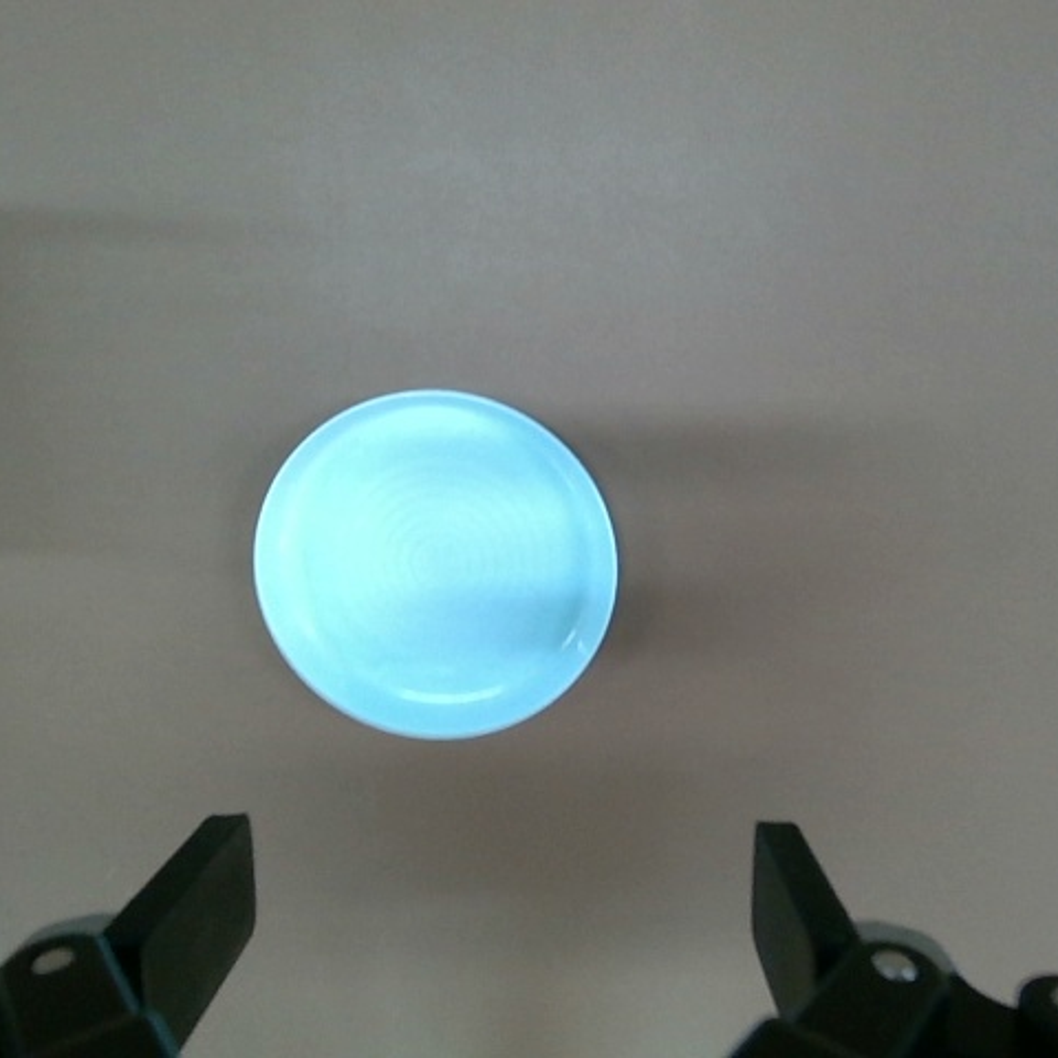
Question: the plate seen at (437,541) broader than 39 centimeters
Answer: No.

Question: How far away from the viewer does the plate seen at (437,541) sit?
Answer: Around 45 centimeters.

